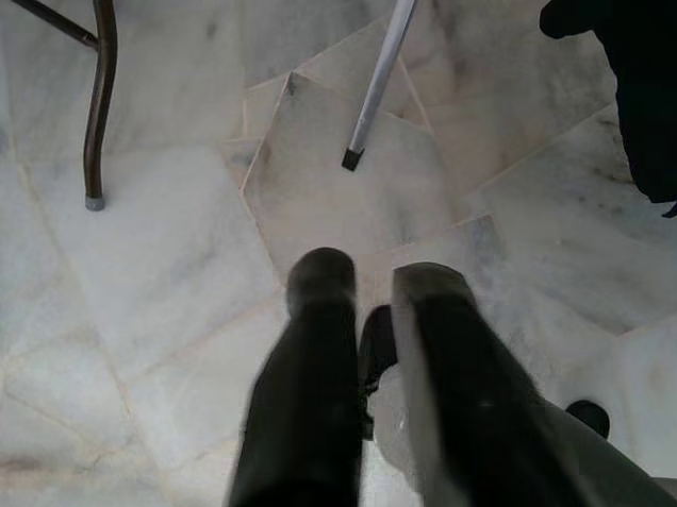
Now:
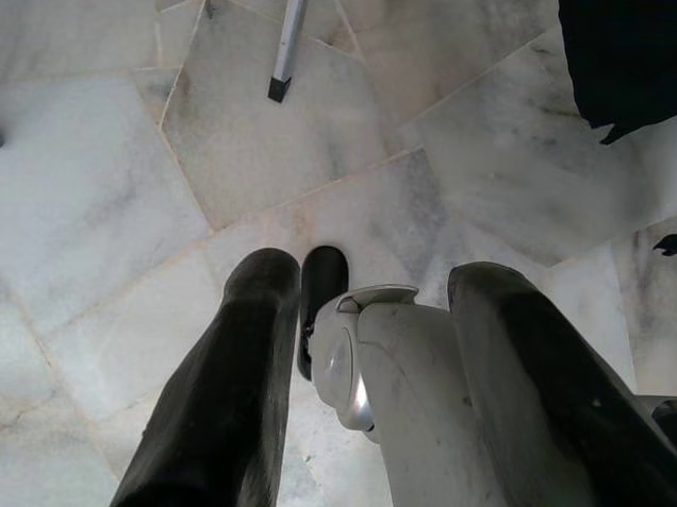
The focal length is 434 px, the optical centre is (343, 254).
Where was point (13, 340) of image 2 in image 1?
[98, 386]
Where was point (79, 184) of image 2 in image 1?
[166, 243]
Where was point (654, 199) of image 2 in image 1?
out of view
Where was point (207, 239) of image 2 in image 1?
[279, 298]
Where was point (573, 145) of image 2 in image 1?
[641, 213]
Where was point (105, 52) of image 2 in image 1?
[198, 125]
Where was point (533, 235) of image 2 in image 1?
[601, 302]
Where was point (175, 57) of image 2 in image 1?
[258, 130]
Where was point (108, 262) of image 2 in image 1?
[187, 316]
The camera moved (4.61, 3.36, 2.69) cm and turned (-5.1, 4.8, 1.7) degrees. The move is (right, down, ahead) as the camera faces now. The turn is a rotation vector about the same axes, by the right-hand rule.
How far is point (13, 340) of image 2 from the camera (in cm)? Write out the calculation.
Match in image 1: (98, 386)
Lens distortion: small
Without the rotation = (98, 386) rotated by (5.1, -4.8, -1.7) degrees = (58, 358)
Parallax in x = 58 − 13 = 45 px
Pixels from centre = 58 − 343 = -285 px
Depth = (focal length × move right − pixels from centre × move ahead) ÷ parallax = (434 × 4.61 − (-285) × 2.69) ÷ 45 = (2000.74 − (-766.65)) ÷ 45 = 2767.39 ÷ 45 = 61.5 cm
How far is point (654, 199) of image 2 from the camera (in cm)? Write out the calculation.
Match in image 1: out of view, so can't triangulate
Depth by eye ≈ 68.9 cm
